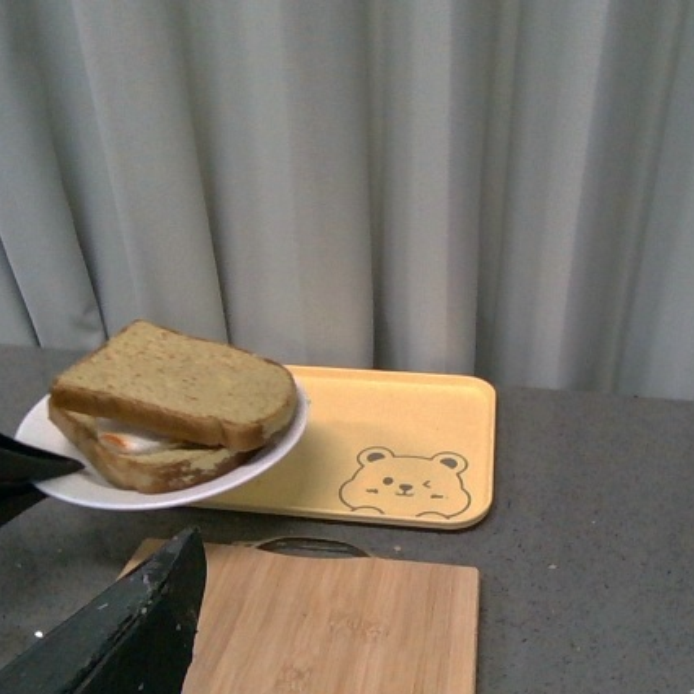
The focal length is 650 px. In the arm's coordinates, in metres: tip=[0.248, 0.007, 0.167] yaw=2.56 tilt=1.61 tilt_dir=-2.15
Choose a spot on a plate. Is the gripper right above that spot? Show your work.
Plate: at (266, 458)
Going straight down, the gripper lands: below the image
Error right in the image ≈ -0.108 m
Error up in the image ≈ 0.294 m
Image right, in the arm's axes = (cos(yaw), sin(yaw)) = (cos(2.56), sin(2.56)) = (-0.836, 0.549)
Image up, in the arm's axes = (-sin(yaw), cos(yaw)) = (-0.549, -0.836)
Move = error right × image right + error up × image up = -0.108 × (-0.836, 0.549) + 0.294 × (-0.549, -0.836) = (-0.071, -0.305) m
New position = tip + move = (0.248, 0.007) + (-0.071, -0.305) = (0.177, -0.298) m
Length of the move = √((-0.071)² + (-0.305)²) = 0.313 m
Lined up (within 0.02 m)? 0.313 ≥ 0.02, so no
